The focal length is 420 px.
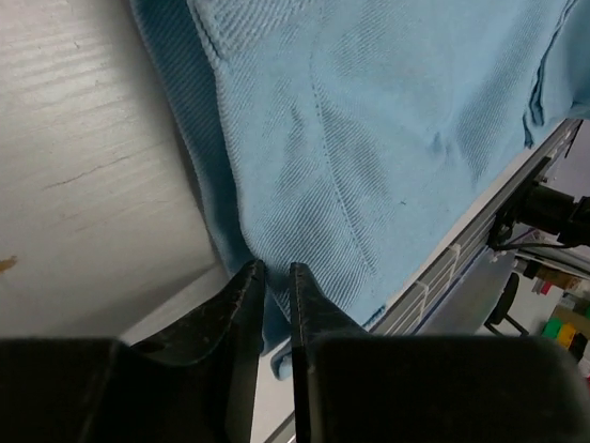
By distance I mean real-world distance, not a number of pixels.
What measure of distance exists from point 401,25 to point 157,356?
14.6cm

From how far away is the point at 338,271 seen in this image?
0.162m

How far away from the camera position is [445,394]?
0.104 feet

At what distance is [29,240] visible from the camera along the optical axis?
9.7cm

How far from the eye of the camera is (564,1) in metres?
0.297

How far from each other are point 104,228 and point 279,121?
0.059 meters

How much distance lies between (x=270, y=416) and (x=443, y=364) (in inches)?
9.77

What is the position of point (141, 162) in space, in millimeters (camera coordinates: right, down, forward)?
(-41, -16, 111)

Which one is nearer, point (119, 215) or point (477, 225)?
point (119, 215)

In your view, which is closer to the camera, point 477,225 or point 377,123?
point 377,123

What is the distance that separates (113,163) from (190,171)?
2.5cm

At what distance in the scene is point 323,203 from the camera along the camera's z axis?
0.152 metres

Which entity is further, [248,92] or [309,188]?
[309,188]

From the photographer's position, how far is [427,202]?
0.720 feet

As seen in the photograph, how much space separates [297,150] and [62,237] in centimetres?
7.4

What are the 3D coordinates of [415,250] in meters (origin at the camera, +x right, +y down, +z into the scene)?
(0.063, 0.015, 0.220)

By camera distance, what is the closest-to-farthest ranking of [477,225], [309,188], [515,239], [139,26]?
1. [139,26]
2. [309,188]
3. [477,225]
4. [515,239]

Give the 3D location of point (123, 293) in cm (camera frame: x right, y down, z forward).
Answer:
(-5.2, 2.2, 12.5)

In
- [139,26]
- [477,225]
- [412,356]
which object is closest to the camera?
[412,356]

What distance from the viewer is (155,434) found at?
0.050 m

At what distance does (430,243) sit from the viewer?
23.8 cm

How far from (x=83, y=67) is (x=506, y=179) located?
50.8 cm

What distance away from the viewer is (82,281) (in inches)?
4.44
